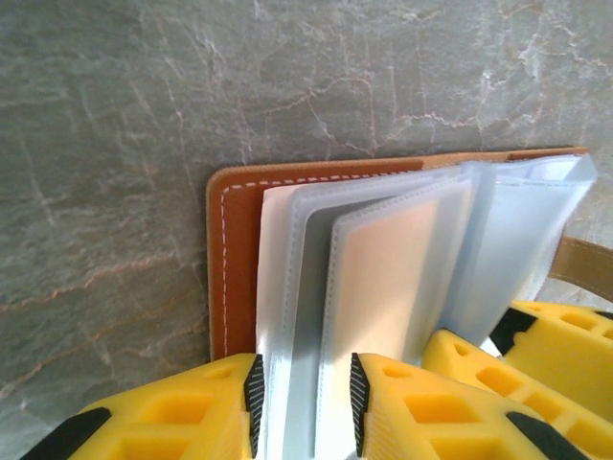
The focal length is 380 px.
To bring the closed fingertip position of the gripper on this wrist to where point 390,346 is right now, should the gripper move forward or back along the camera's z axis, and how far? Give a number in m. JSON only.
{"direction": "forward", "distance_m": 0.028}

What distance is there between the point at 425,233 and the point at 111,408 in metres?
0.090

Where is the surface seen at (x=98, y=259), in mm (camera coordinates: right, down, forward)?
(-39, 5, 72)

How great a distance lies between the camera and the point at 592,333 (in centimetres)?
12.9

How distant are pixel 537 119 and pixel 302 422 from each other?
0.129 meters

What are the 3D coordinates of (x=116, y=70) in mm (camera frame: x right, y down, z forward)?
(-31, -26, 61)

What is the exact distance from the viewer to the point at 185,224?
0.256 feet

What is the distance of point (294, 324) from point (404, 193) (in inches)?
1.81

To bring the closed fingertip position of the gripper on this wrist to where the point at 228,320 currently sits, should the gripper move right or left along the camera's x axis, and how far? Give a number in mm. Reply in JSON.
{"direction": "left", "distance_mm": 19}

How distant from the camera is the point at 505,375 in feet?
0.357

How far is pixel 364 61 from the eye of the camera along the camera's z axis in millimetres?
86

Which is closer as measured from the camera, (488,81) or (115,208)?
(115,208)

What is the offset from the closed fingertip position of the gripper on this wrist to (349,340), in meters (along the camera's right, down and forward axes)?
(0.012, -0.003, 0.014)

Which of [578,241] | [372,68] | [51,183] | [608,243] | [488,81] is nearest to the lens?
[51,183]

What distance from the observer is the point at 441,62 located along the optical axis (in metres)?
0.098

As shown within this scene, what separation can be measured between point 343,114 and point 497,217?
0.081 m

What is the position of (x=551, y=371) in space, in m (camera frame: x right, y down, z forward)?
(0.091, 0.051, 0.136)

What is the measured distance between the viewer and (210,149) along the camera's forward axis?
0.245 feet

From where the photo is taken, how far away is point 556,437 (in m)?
0.056

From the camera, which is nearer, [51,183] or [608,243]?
[51,183]

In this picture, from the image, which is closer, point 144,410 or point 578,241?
point 144,410

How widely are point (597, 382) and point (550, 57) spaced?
10.8cm

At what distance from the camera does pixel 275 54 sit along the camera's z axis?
0.244 feet

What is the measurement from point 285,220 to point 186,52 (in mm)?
40

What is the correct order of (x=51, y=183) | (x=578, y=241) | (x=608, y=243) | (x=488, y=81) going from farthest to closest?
(x=608, y=243), (x=578, y=241), (x=488, y=81), (x=51, y=183)

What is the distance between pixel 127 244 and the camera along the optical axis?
0.241 ft

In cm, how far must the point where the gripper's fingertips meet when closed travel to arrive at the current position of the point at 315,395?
2.2
